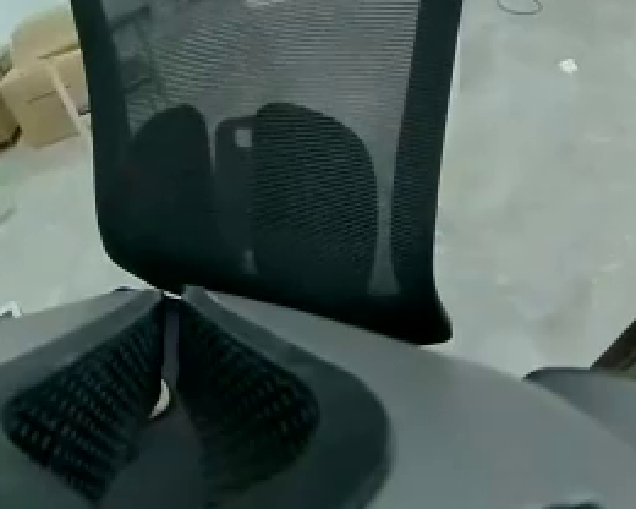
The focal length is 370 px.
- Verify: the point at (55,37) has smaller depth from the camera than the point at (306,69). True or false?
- False.
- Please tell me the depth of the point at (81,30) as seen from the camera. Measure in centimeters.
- Around 38.3 centimeters.
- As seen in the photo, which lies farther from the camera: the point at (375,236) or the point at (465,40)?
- The point at (465,40), it's more distant.
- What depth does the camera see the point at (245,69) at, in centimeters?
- Depth: 37.4 centimeters.
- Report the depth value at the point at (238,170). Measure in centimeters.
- It's roughly 42.0 centimeters from the lens.
